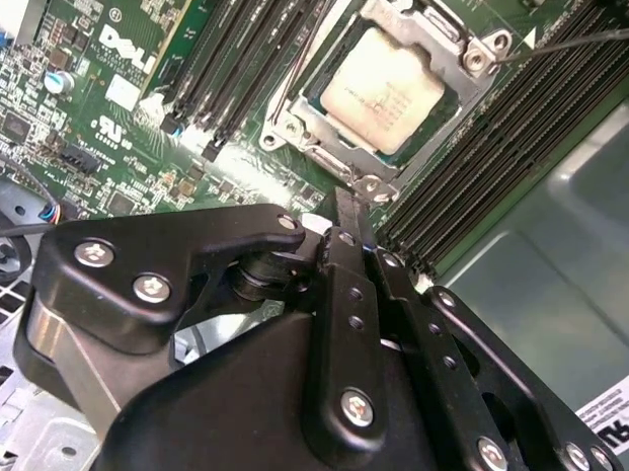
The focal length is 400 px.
Compute the depth of the spot at (202, 247) in camera coordinates. (Unit: centimetres)
=> about 8.6 centimeters
Find the depth of the cpu near (382, 89). (Unit: centimetres)
=> about 17.4 centimeters
Estimate how far from the lens the spot at (599, 347) is. (Unit: centimetres)
=> about 13.2 centimeters
